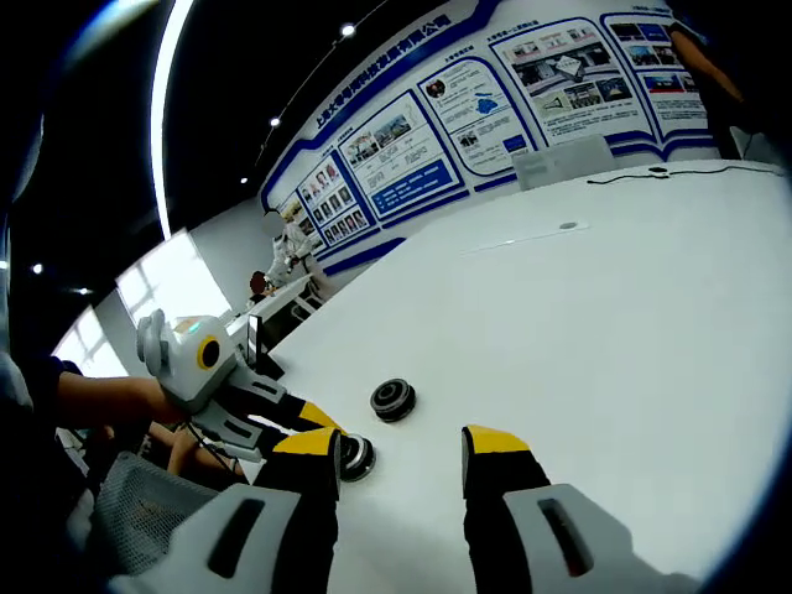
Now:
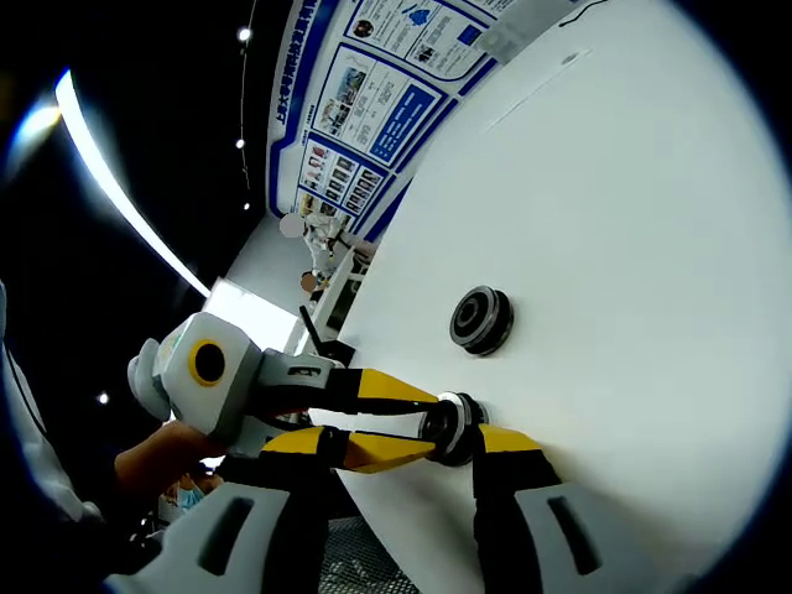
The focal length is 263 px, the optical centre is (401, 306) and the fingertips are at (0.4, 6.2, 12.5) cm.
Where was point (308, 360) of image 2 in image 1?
[269, 381]
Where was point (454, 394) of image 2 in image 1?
[361, 437]
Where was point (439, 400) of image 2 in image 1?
[350, 436]
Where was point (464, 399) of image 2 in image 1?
[366, 442]
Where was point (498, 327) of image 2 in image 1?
[401, 408]
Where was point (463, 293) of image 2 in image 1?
[388, 378]
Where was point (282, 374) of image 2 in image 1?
[248, 383]
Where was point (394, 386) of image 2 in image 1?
[322, 418]
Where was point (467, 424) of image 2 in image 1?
[361, 458]
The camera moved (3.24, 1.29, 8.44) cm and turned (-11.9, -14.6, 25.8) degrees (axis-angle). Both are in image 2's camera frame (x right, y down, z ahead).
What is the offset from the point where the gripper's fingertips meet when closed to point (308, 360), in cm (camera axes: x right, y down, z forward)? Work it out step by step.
Same point in image 1: (269, 381)
Lens distortion: too large to triangulate
Depth ≈ 17.0 cm
Right of the camera ≈ -6.3 cm
Down from the camera ≈ 3.7 cm
From the fingertips = (right, down, depth) - fingertips = (-6.3, 3.7, 17.0) - (0.4, 6.2, 12.5) = (-6.7, -2.5, 4.5) cm
Is that point where the fingertips would close? no
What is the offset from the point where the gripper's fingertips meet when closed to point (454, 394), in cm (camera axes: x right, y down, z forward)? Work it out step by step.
Same point in image 1: (361, 437)
Lens distortion: too large to triangulate
Depth ≈ 13.8 cm
Right of the camera ≈ 3.0 cm
Down from the camera ≈ 4.9 cm
From the fingertips = (right, down, depth) - fingertips = (3.0, 4.9, 13.8) - (0.4, 6.2, 12.5) = (2.6, -1.3, 1.3) cm
Is that point where the fingertips would close? maybe
